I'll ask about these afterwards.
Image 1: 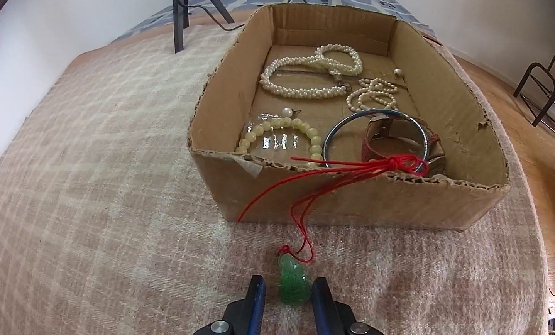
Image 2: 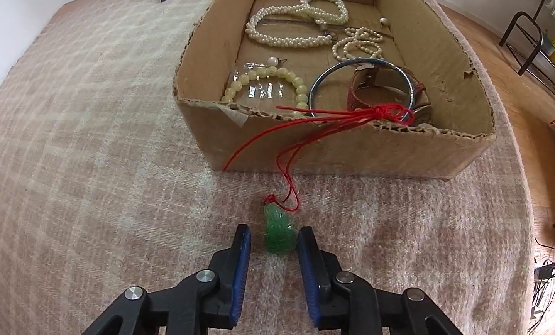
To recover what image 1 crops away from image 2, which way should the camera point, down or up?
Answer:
down
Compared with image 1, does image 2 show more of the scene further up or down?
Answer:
down
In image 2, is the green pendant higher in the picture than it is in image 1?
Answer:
yes
